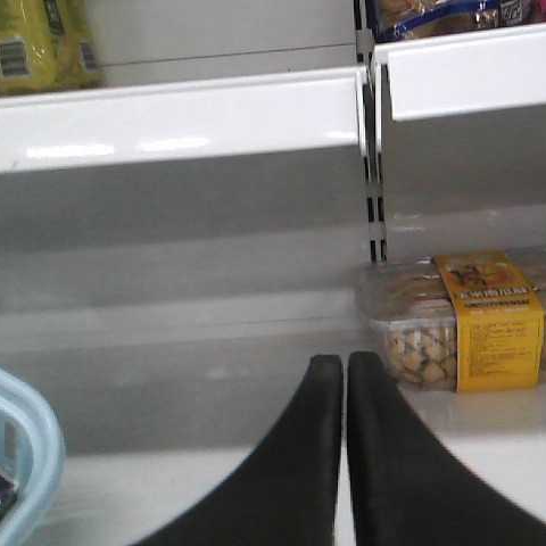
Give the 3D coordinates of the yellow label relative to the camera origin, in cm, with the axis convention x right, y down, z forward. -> 13.5, 4.9, 48.1
